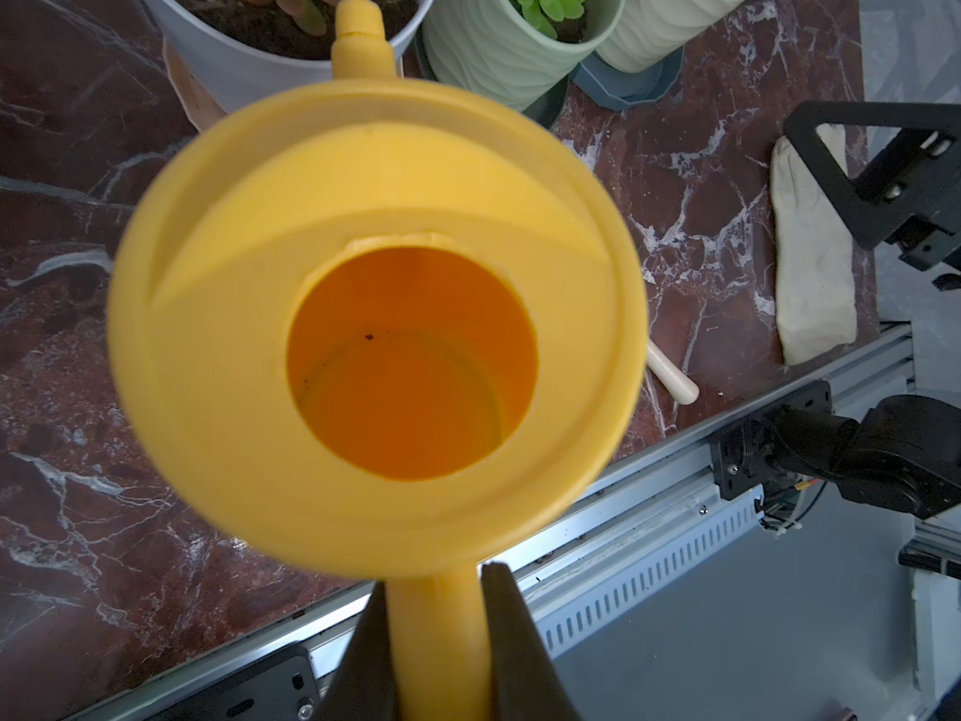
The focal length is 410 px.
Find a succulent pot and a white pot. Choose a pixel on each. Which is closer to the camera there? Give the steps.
Succulent pot: at (490, 54), depth ≈ 24.3 cm
White pot: at (241, 74), depth ≈ 16.3 cm
Depths: 16.3 < 24.3
Closer: white pot
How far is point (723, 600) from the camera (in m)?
0.45
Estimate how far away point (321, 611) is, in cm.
28.6
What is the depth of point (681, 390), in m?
0.38
